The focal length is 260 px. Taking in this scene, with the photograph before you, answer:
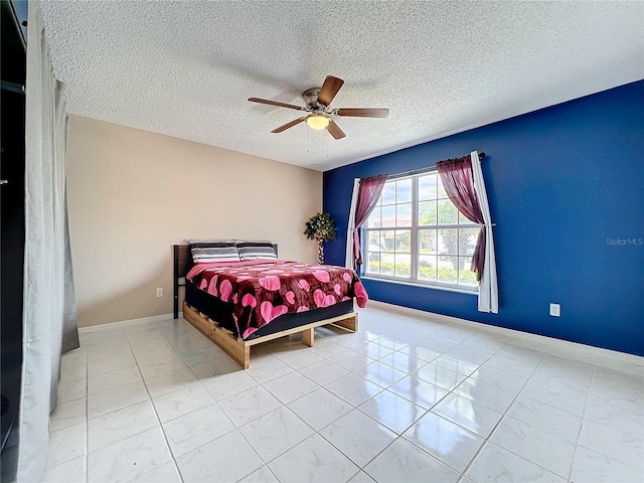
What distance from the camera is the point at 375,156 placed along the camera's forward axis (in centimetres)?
436

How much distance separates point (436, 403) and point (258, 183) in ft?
12.6

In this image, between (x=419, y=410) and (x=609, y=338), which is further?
(x=609, y=338)

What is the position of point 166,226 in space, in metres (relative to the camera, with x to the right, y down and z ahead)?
(-2.10, -0.20, 3.54)

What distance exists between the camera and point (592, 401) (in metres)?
1.77

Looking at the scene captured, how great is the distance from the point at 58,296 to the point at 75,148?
2.17 metres

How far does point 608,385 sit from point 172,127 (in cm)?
490

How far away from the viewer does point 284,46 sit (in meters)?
1.89

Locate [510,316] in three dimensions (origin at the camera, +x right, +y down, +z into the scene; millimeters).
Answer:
(2146, 853, 2982)

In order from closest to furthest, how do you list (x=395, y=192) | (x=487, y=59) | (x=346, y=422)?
(x=346, y=422) < (x=487, y=59) < (x=395, y=192)

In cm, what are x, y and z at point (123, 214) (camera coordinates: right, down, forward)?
(-245, -33, 324)

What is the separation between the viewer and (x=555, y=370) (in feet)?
7.18

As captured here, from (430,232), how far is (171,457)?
358cm

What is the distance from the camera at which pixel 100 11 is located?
1.62 m

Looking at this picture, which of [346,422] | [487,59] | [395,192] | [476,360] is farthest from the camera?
[395,192]

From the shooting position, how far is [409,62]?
2.05m

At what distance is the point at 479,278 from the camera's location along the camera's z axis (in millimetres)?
3141

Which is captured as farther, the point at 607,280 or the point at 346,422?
the point at 607,280

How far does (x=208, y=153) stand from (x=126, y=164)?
1.04 meters

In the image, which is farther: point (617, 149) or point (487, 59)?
point (617, 149)

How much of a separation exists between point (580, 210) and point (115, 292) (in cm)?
514

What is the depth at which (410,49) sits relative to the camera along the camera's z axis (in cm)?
191

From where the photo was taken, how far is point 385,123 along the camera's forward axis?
10.3 ft
